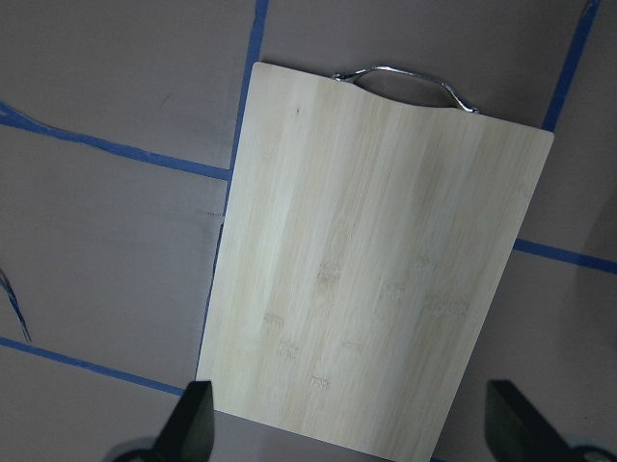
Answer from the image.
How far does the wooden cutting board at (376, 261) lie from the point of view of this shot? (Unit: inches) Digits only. 15.2
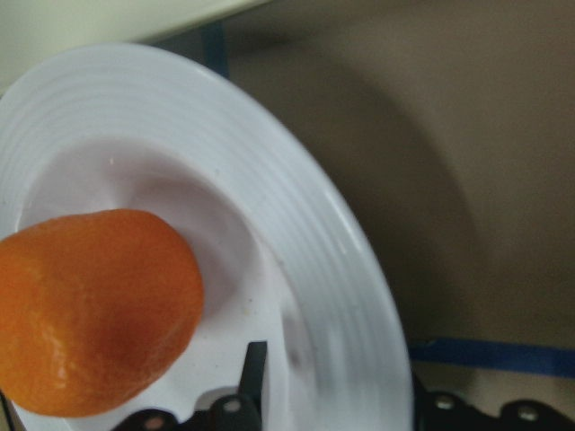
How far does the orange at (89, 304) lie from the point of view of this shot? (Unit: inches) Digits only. 4.8
